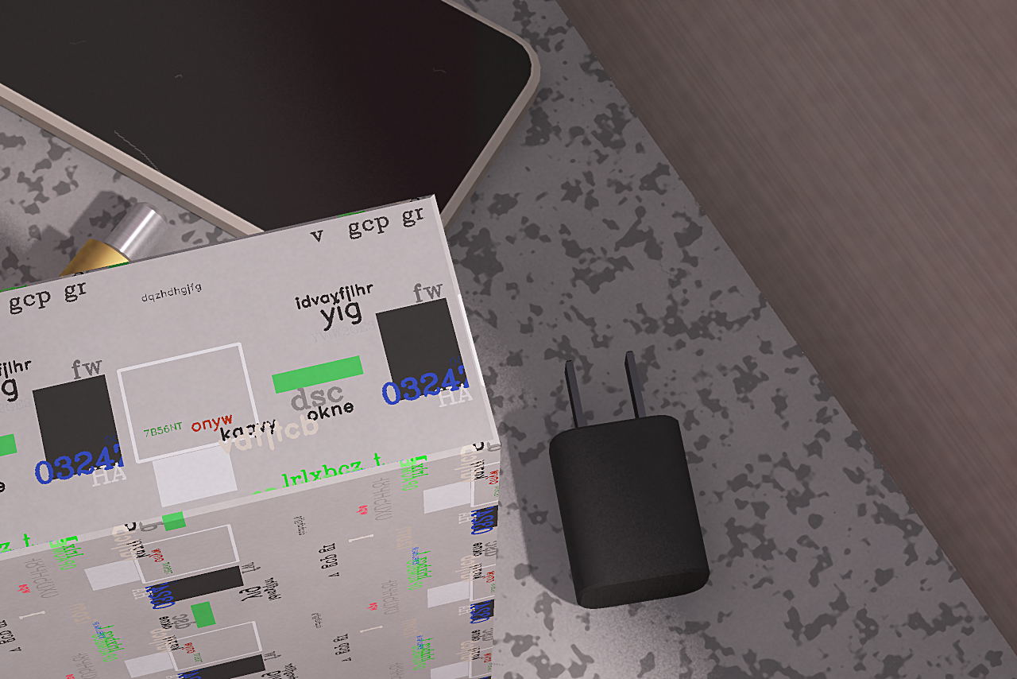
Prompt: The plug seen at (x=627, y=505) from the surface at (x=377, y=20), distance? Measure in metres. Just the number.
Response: 0.126

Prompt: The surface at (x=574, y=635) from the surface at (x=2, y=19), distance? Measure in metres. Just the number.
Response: 0.184

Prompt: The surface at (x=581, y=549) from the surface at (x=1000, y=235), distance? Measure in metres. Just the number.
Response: 0.128

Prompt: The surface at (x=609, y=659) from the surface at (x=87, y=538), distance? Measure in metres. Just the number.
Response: 0.190

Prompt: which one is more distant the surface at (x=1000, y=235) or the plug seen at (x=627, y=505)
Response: plug seen at (x=627, y=505)

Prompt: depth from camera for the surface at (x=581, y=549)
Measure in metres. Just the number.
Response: 0.542

